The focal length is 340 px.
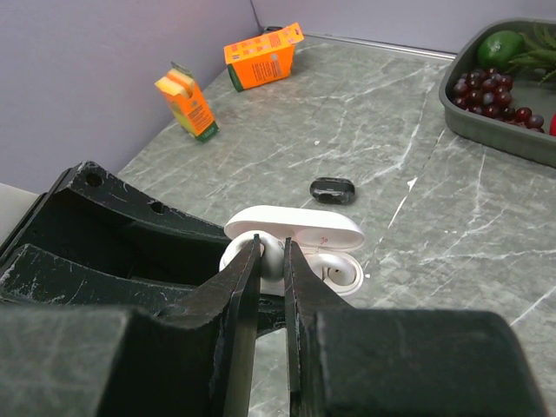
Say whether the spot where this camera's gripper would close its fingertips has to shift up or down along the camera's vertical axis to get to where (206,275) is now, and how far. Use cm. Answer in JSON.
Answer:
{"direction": "down", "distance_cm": 2.0}

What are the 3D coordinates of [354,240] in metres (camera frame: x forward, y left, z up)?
(0.158, -0.033, -0.015)

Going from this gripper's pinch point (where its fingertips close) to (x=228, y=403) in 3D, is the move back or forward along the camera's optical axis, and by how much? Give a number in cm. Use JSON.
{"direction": "back", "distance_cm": 7.4}

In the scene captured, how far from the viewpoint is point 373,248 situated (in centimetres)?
46.2

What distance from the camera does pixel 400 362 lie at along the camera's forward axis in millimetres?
30

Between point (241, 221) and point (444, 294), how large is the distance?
13.57 inches

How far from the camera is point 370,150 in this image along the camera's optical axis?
55.9 cm

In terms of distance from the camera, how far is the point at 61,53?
550mm

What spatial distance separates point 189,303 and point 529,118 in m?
0.563

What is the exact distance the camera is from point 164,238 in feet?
0.552

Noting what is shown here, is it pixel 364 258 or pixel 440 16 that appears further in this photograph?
pixel 440 16

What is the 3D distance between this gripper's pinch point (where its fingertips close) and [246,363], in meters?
0.058

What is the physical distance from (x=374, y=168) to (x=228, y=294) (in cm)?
48.1

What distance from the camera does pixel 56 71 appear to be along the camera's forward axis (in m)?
0.554

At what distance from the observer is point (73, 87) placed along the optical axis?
58.2 cm

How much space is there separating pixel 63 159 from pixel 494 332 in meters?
0.722

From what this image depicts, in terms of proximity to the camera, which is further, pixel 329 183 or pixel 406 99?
pixel 406 99

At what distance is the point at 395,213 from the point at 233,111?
39.5 centimetres

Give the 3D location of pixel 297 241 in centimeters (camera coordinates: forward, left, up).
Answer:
(16.0, -0.6, -1.6)

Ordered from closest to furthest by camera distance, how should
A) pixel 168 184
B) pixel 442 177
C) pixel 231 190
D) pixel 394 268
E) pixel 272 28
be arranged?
pixel 394 268, pixel 442 177, pixel 231 190, pixel 168 184, pixel 272 28

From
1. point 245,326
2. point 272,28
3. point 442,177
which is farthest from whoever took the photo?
point 272,28

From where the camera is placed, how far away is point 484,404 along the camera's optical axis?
0.028 meters

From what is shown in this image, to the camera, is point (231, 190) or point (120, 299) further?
point (231, 190)

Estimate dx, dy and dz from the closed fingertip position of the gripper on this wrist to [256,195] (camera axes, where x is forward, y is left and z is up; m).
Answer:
(0.409, 0.040, 0.036)

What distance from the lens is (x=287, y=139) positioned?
2.022ft

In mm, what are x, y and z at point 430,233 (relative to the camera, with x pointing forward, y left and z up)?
(456, -196, -35)

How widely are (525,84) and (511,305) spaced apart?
379mm
